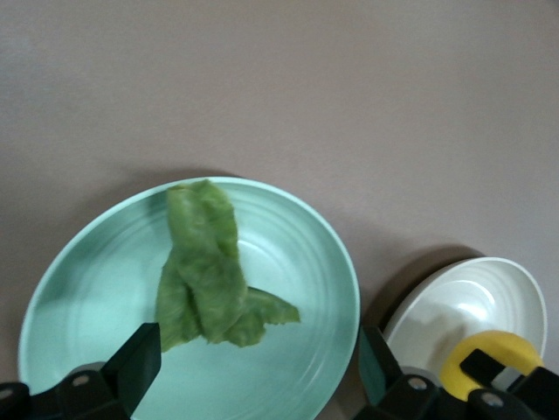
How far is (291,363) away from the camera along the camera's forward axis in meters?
0.24

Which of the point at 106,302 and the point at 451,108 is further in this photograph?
the point at 451,108

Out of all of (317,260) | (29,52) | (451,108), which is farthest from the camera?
(451,108)

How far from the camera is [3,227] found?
0.567 ft

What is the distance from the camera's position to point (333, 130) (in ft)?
0.75

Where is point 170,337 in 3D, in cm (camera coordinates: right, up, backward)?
(-6.6, -7.3, -19.9)

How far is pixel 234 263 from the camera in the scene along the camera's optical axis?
19.7 centimetres

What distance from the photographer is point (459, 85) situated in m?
0.26

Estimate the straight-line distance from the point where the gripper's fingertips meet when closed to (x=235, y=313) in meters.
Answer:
0.04

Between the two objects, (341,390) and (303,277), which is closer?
(303,277)

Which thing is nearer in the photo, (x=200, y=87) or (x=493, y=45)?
(x=200, y=87)

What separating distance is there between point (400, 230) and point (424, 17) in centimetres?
15.5

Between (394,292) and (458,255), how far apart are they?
0.231ft

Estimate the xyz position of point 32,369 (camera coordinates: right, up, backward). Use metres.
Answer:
(-0.125, -0.078, -0.168)

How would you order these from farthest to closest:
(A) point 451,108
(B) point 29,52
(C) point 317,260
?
(A) point 451,108 > (C) point 317,260 > (B) point 29,52

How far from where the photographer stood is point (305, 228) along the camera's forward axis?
0.21m

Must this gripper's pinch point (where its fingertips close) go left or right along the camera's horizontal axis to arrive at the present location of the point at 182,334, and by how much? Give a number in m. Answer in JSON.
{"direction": "left", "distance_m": 0.049}

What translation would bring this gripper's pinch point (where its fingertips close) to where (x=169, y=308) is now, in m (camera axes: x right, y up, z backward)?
(-0.055, 0.008, -0.030)

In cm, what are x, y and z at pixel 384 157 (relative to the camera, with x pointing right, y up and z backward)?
(7.5, 4.1, -24.7)

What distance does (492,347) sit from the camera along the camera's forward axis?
24.6cm

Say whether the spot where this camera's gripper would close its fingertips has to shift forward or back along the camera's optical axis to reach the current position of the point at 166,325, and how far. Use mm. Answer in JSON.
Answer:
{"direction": "forward", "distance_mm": 32}

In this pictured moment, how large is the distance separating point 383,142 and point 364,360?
0.520ft

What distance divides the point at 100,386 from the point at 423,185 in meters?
0.24

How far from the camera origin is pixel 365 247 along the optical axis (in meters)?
0.25

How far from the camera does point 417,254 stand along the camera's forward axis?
27.3cm

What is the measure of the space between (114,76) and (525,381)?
0.30 meters

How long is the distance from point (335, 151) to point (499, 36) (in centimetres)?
17.1
